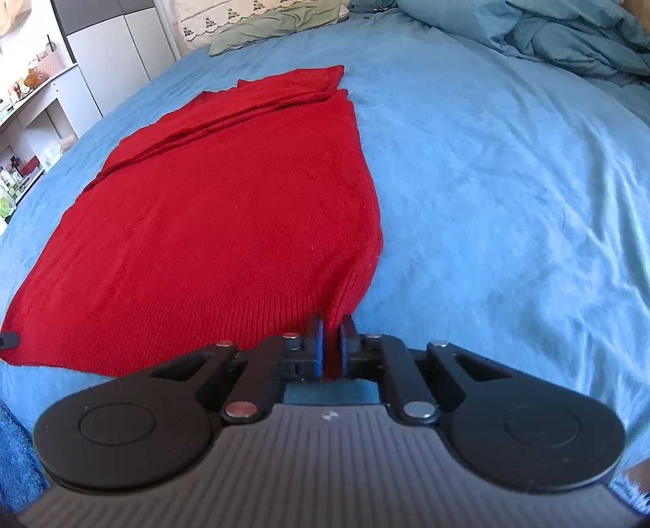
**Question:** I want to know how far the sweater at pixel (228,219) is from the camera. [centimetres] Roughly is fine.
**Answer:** 20 cm

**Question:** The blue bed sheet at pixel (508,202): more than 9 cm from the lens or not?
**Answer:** yes

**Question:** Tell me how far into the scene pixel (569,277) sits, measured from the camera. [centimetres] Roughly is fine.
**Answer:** 13 cm

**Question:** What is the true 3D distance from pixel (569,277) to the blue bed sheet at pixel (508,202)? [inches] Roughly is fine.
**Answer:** 3 in

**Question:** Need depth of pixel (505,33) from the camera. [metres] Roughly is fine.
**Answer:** 0.39 m

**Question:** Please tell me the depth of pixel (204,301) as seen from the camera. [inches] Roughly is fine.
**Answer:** 6 in

